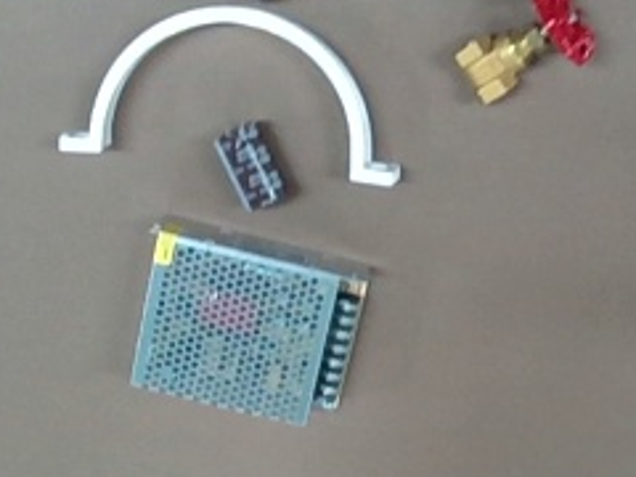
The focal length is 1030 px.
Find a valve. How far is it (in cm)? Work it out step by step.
Location: (496, 56)
Edges: (464, 70), (578, 13)
Apparent size = √((578 - 464)² + (70 - 13)²) = 127 px
Physical size ≈ 7.0 cm
Depth = focal length · physical size / apparent size = 1030 · 7.0 / 127 = 56.8 cm
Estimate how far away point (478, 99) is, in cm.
60.5
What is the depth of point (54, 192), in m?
0.63
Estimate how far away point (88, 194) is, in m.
0.63
